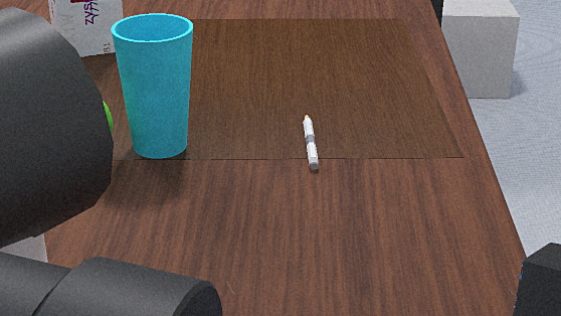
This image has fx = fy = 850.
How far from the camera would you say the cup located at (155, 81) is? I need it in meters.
Roughly 0.711 m.
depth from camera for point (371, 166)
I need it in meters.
Roughly 0.746 m.
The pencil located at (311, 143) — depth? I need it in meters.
Roughly 0.765 m.
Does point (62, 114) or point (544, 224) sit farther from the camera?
Point (544, 224).
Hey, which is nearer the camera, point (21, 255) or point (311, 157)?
Point (21, 255).
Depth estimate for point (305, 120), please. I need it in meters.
Roughly 0.807 m.
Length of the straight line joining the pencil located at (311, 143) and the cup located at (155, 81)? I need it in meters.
Roughly 0.152 m.
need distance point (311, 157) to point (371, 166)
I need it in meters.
Roughly 0.053 m.
